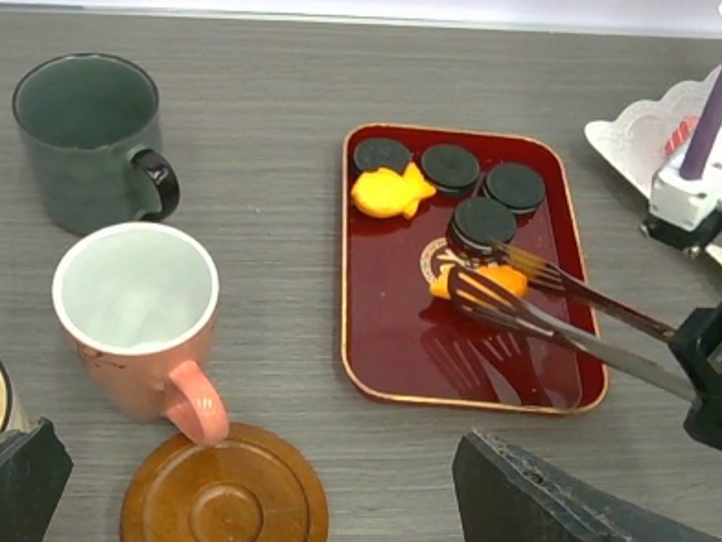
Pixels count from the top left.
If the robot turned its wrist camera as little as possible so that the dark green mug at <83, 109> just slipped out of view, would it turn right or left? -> right
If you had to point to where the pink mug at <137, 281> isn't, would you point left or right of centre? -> right
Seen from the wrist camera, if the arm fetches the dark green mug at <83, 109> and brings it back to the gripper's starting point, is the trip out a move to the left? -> yes
